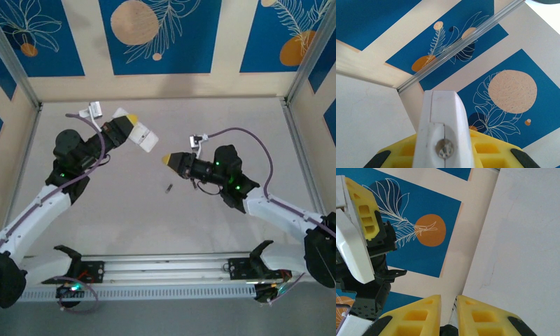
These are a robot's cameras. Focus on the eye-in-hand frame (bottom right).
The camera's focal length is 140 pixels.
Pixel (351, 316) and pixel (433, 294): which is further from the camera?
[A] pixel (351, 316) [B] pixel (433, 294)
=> B
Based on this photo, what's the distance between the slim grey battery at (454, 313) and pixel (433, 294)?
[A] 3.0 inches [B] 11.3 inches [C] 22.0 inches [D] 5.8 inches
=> D
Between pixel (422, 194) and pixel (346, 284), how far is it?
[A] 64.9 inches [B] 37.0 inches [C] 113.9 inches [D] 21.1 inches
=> D
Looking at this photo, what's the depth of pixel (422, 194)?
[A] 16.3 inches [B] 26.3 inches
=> B
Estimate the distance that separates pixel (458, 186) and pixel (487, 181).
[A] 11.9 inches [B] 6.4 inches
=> B
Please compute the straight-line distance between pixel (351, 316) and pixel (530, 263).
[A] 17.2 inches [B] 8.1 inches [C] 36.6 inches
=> A
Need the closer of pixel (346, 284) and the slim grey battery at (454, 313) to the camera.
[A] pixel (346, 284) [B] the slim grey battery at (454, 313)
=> A
